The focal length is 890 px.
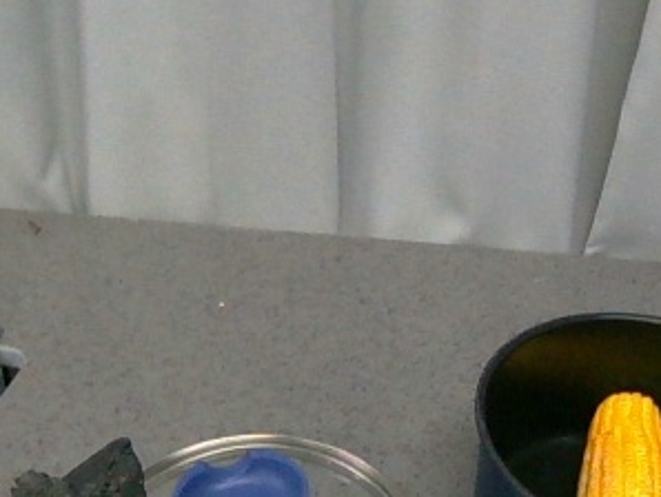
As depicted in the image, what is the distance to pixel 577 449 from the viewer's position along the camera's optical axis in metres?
0.484

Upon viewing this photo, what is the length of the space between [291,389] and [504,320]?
16.5 centimetres

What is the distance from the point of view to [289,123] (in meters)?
0.670

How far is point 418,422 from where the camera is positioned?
20.43 inches

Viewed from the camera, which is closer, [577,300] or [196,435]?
[196,435]

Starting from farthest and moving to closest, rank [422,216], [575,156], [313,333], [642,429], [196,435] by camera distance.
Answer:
[422,216], [575,156], [313,333], [196,435], [642,429]

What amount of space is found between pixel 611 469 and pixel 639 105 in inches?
11.91

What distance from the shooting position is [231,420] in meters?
0.524

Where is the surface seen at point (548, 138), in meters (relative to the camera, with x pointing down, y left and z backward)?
(-0.080, -0.160, -0.640)

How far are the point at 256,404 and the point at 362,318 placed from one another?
4.43 inches

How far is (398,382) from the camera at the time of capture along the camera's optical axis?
552 millimetres

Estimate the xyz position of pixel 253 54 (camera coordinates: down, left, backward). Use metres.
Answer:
(-0.137, 0.053, -0.648)

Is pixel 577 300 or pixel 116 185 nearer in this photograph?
pixel 577 300

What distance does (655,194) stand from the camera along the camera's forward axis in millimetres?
652

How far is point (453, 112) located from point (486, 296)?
13.7cm

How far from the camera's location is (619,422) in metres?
0.428

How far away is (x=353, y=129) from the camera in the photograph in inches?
26.74

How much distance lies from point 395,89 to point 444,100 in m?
0.036

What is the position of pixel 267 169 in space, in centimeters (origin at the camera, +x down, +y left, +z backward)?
(-5.9, 4.7, -69.5)

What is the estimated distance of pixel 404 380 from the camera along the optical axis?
0.554 m

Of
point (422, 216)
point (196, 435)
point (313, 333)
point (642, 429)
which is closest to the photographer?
point (642, 429)

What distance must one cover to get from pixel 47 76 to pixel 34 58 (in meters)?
0.016

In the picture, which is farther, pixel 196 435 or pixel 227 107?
pixel 227 107
